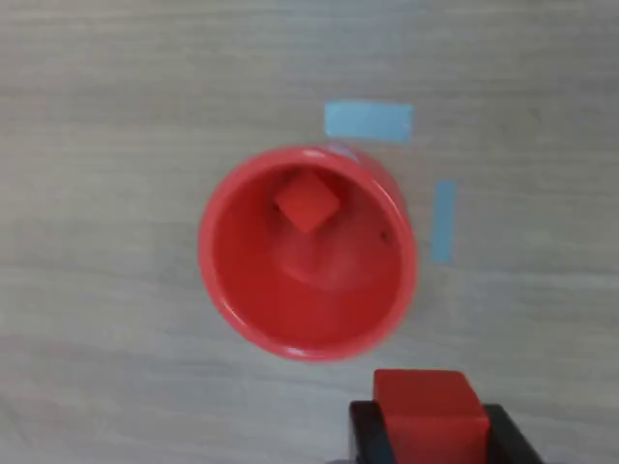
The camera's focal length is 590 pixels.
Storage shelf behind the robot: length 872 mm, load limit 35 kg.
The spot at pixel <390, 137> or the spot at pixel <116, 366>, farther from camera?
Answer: Between the spot at pixel <390, 137> and the spot at pixel <116, 366>, the object deeper in the scene is the spot at pixel <116, 366>.
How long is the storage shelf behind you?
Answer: 872 mm
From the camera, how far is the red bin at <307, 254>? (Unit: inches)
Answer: The distance between the camera and the red bin at <307, 254> comes out to 12.7 inches.
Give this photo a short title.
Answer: Red cubes and a red cup
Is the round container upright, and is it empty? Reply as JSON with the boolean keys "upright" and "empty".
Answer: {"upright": true, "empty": false}
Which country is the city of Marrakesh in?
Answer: Marrakesh is in Morocco.
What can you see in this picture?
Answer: A round red container with a red cube inside sits on a greyish wood-grain surface near two blue strips, while another red cube is between the dark gripper fingers at the bottom edge.
